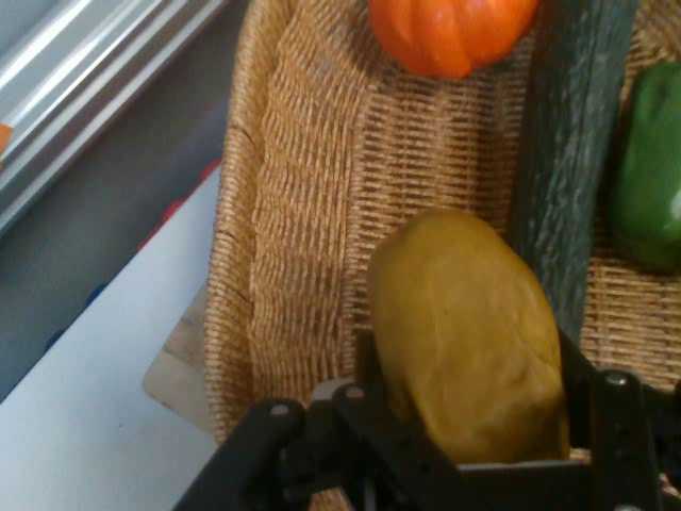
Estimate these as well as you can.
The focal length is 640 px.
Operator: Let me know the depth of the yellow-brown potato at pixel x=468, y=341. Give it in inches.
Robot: The z-distance from the camera to the yellow-brown potato at pixel x=468, y=341 is 5.9 in.
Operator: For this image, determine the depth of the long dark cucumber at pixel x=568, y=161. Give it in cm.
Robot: In camera coordinates, the long dark cucumber at pixel x=568, y=161 has a depth of 26.0 cm.
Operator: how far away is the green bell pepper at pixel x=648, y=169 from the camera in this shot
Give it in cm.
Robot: In this image, the depth of the green bell pepper at pixel x=648, y=169 is roughly 25.5 cm.
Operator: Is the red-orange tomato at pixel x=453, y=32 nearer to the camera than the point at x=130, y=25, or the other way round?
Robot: Checking the point at x=130, y=25 against the red-orange tomato at pixel x=453, y=32, the one with less depth is the red-orange tomato at pixel x=453, y=32.
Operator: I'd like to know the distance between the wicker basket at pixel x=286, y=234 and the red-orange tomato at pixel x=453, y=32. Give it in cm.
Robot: From the wicker basket at pixel x=286, y=234 to the red-orange tomato at pixel x=453, y=32 it is 11.8 cm.
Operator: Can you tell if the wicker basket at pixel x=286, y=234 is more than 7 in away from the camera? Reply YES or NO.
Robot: YES
